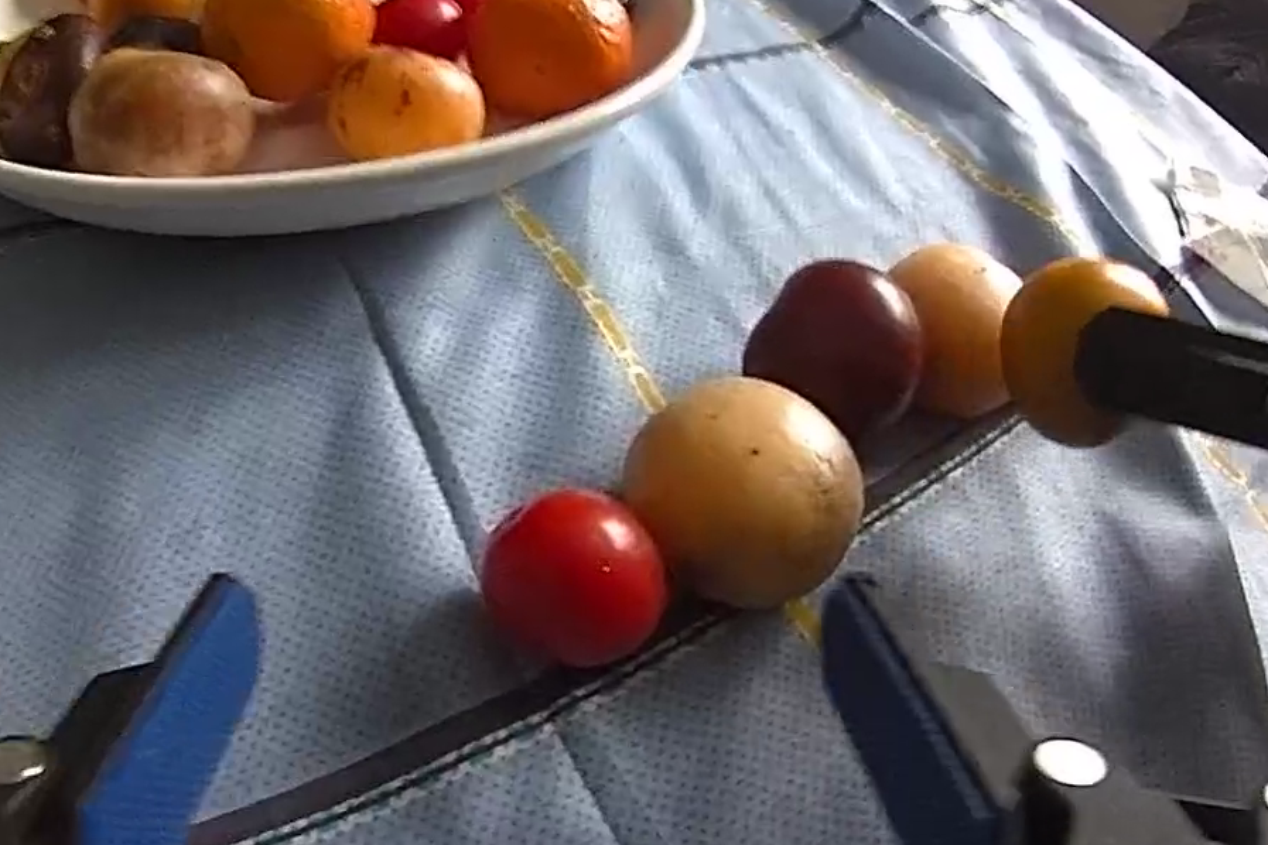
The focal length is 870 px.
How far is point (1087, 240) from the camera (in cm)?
24.3
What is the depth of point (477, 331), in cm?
19.6
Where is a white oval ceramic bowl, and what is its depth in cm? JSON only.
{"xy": [296, 197], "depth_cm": 17.3}
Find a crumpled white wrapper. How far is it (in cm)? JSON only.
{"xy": [1263, 260], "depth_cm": 25.5}
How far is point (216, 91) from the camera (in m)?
0.181
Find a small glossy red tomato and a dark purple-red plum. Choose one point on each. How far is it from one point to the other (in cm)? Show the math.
Small glossy red tomato: at (574, 578), depth ≈ 13.3 cm
Dark purple-red plum: at (836, 348), depth ≈ 16.5 cm
Gap in the image plane ≈ 6.5 cm
Depth gap = 16.5 − 13.3 = 3.2 cm
Total distance = √(gap in the image plane² + depth gap²) = √(6.5² + 3.2²) = 7.2 cm
